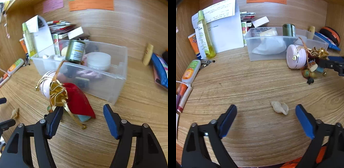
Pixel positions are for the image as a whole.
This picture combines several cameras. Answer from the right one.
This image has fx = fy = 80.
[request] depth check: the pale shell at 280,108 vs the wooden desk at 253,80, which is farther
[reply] The wooden desk.
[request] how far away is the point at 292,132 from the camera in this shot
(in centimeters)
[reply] 9.9 cm.
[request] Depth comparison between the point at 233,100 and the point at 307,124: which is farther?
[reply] The point at 233,100.
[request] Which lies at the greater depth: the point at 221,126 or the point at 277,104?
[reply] The point at 277,104.
